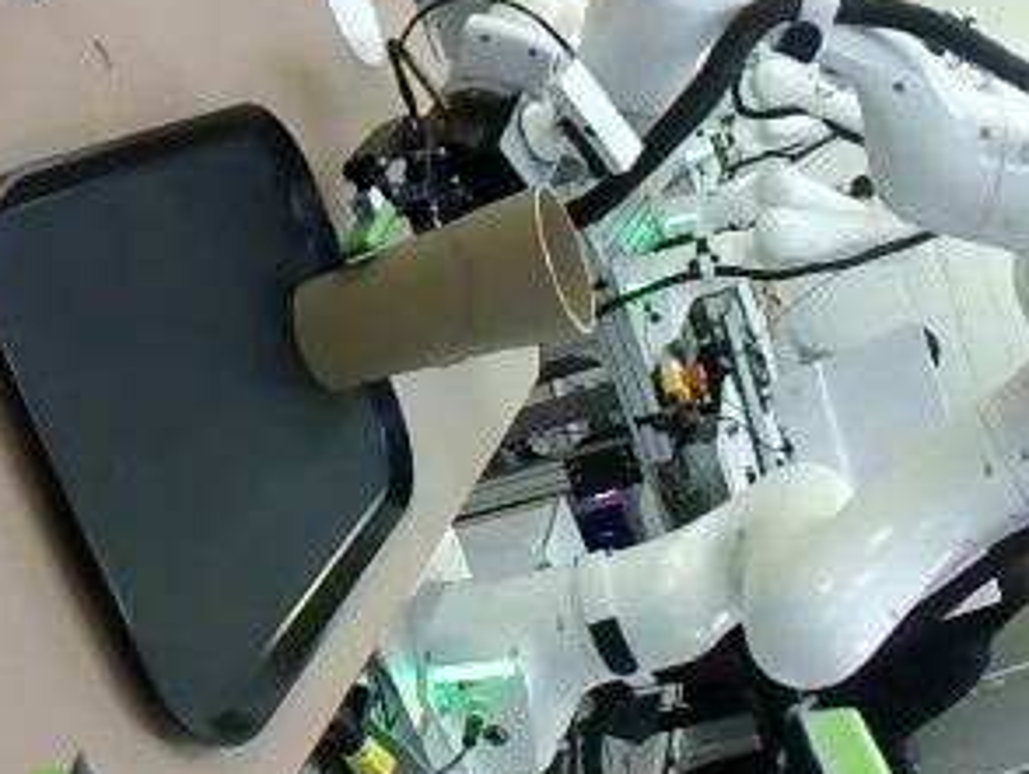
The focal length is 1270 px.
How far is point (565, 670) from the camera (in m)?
1.041
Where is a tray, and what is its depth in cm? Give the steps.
Pixel: (229, 495)
Endpoints: (108, 145), (301, 667)
Span in pixels = sqrt((301 - 108)^2 + (667 - 145)^2) = 557 px
True span: about 26.3 cm
Depth = focal length * true span / span in pixels = 1270 * 26.3 / 557 = 60.0 cm
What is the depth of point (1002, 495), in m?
0.873
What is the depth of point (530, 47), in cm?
77.8
